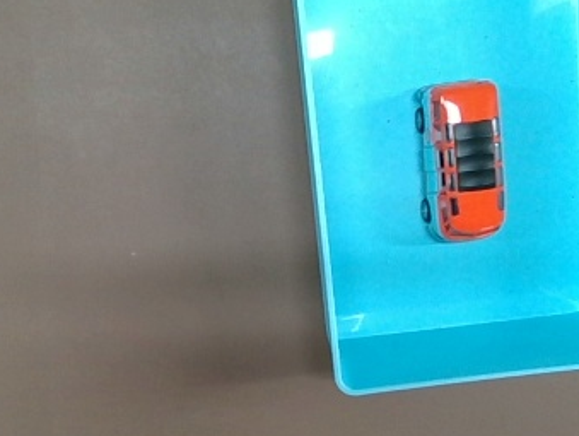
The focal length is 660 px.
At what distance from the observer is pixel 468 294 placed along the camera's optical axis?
57.9 cm

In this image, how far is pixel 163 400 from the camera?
563 millimetres

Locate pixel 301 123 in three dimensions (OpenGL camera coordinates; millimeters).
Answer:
(8, 76, -549)

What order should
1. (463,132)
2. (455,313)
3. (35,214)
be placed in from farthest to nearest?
(455,313) > (35,214) > (463,132)

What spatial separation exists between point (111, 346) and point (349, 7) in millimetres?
341

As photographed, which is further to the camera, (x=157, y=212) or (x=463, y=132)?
(x=157, y=212)

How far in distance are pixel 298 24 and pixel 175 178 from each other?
0.16 meters

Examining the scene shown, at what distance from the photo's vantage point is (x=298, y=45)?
51.9 cm

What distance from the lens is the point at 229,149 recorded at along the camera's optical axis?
54.5 centimetres

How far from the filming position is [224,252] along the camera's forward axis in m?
0.55

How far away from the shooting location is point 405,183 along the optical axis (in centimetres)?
56.3

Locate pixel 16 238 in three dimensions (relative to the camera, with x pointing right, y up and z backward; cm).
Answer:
(-23.1, -1.7, -53.5)

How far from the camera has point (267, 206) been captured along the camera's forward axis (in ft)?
1.81

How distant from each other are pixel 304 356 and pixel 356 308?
0.06m

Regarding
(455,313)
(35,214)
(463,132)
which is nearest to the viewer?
(463,132)

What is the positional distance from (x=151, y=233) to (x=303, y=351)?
165 millimetres

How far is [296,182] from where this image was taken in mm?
554

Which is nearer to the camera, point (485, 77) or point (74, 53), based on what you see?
point (74, 53)

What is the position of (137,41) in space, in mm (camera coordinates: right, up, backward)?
(-123, 142, -528)

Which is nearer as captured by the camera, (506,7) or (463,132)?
(463,132)

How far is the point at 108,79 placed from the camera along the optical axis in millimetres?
529

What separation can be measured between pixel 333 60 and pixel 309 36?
0.088ft

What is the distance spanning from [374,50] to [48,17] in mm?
263
